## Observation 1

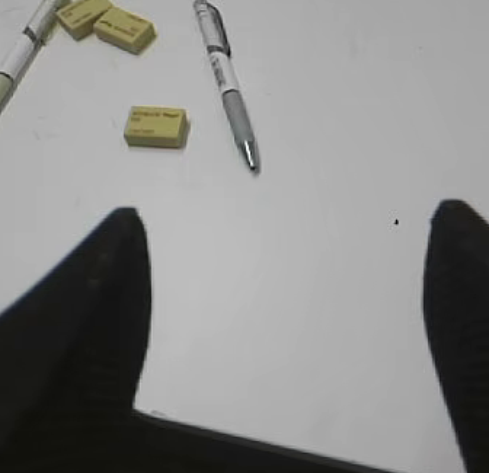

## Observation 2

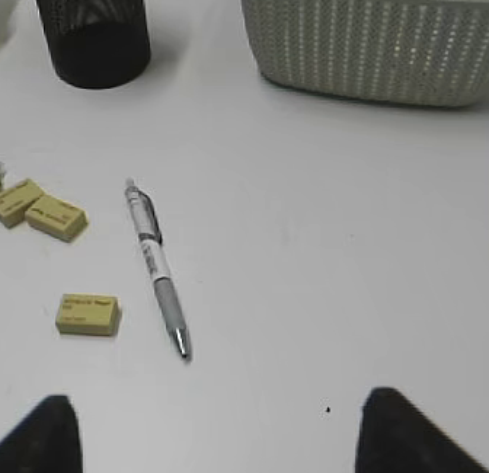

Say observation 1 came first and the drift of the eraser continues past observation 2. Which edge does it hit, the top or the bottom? The bottom
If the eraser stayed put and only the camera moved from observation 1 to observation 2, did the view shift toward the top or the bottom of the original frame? The top
